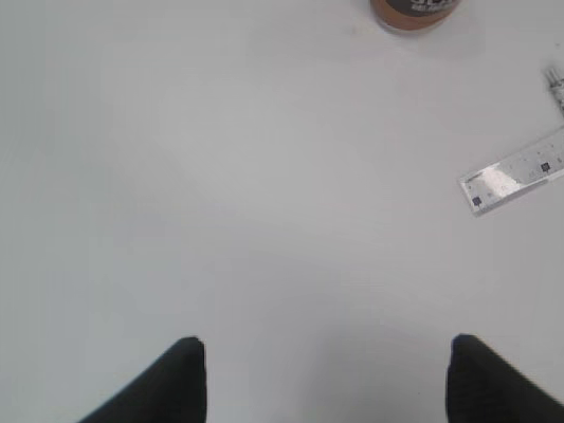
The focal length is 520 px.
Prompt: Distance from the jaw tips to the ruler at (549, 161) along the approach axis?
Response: The remaining forward travel before the fingers are even with the ruler at (549, 161) is 248 millimetres.

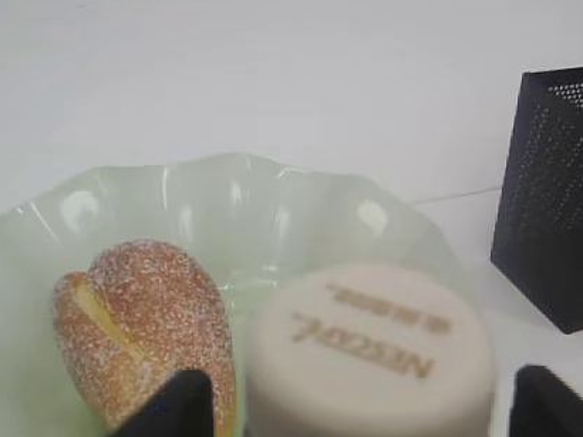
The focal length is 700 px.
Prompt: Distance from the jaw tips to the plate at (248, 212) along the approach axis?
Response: The remaining forward travel before the fingers are even with the plate at (248, 212) is 244 millimetres.

